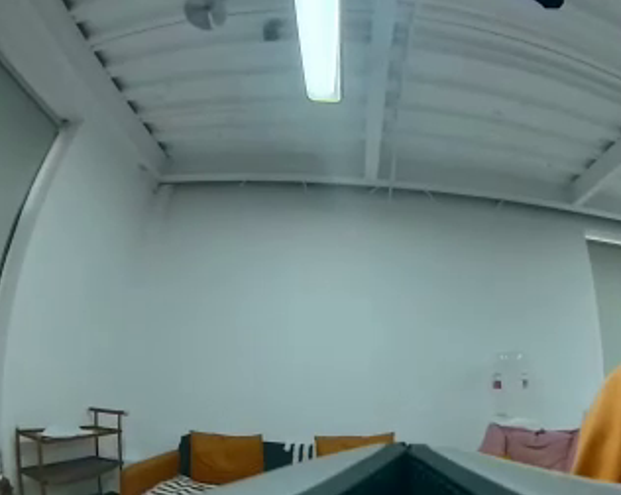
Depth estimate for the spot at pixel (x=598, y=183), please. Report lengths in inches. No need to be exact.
around 64 inches
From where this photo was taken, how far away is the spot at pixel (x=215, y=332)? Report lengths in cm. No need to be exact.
around 219 centimeters
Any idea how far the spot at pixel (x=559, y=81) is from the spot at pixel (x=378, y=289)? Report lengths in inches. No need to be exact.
around 73 inches
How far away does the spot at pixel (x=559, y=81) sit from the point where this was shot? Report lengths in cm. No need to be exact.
around 128 centimeters
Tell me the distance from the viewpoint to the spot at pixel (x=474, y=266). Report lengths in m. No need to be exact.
around 2.07 meters
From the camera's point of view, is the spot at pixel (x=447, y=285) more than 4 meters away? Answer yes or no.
no
